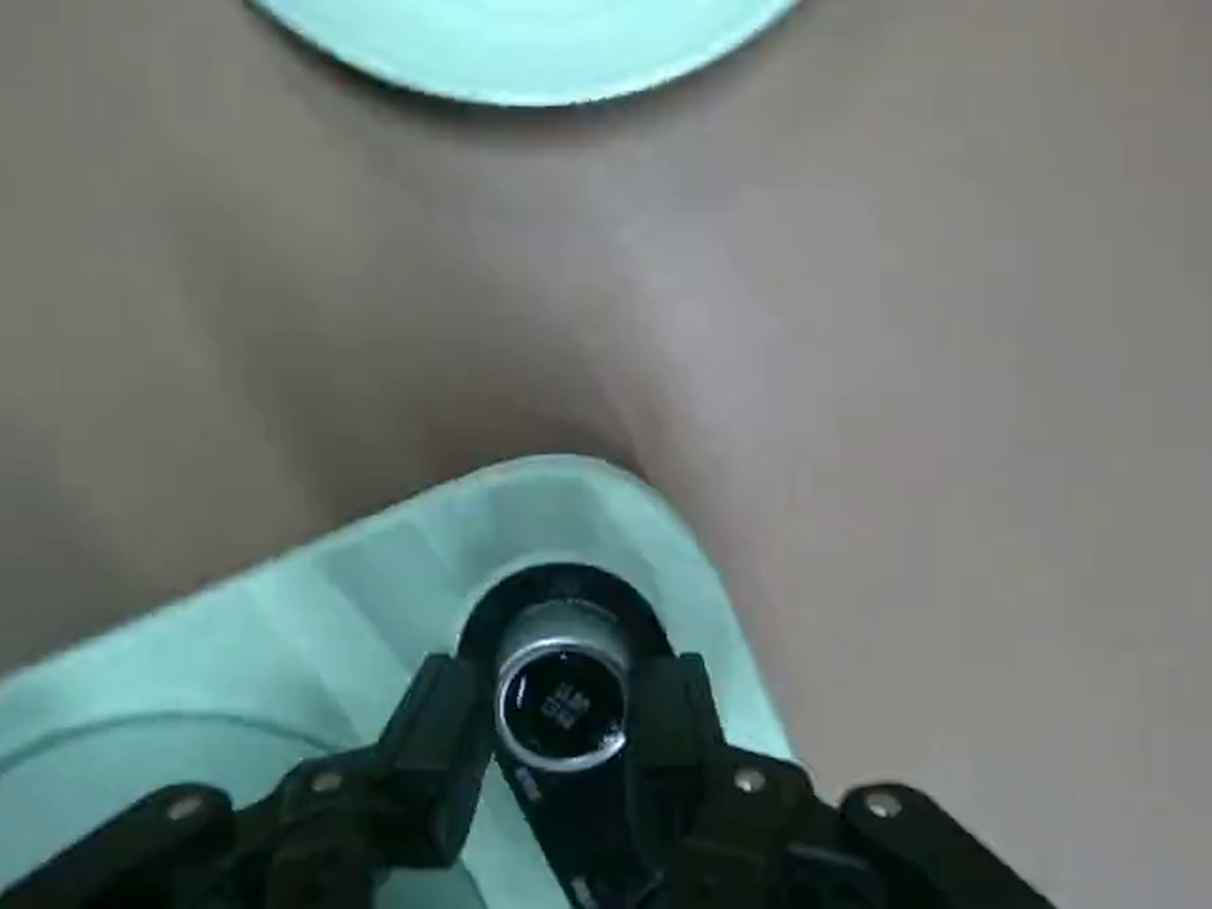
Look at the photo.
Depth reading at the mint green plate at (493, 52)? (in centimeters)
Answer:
Around 19.6 cm
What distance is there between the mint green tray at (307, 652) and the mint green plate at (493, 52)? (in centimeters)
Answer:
Around 16.4 cm
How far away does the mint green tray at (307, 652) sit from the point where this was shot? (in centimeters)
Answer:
Around 17.8 cm
